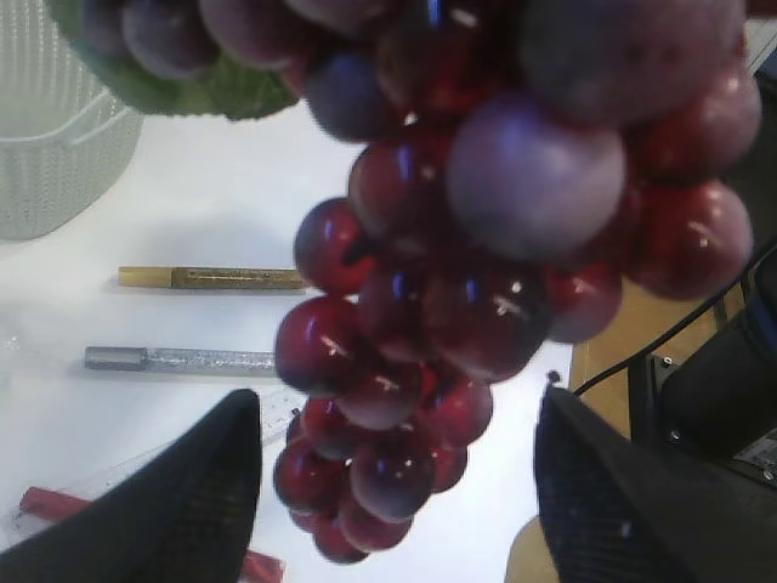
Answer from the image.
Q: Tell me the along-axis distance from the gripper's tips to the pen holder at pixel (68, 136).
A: About 25.1 centimeters.
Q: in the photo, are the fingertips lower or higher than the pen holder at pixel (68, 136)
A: Lower.
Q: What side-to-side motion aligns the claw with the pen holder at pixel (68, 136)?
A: 18.9 centimeters left.
